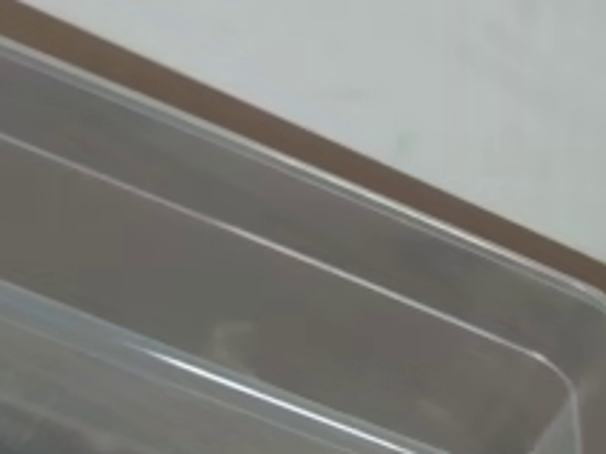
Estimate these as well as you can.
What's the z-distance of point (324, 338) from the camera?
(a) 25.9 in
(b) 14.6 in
b
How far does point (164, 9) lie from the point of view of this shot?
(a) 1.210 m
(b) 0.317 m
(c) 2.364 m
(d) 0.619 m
d
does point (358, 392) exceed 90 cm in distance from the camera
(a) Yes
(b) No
b
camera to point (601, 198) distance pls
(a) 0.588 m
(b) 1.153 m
a
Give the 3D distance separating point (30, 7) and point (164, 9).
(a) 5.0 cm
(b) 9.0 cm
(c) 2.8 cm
b
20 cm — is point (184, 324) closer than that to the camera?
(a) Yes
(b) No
b
